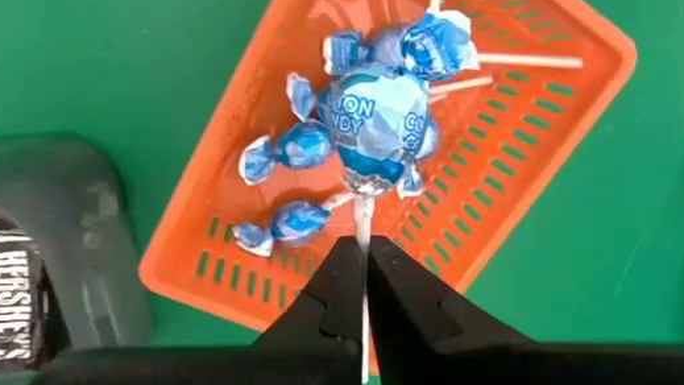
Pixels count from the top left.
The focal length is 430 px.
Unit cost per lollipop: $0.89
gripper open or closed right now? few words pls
closed on a white stick
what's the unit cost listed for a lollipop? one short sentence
The unit cost per lollipop is $0.89.
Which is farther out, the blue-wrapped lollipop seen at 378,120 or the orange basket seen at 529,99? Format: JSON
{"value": "orange basket"}
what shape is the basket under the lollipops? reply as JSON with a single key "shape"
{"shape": "rectangular"}
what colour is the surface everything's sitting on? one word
green
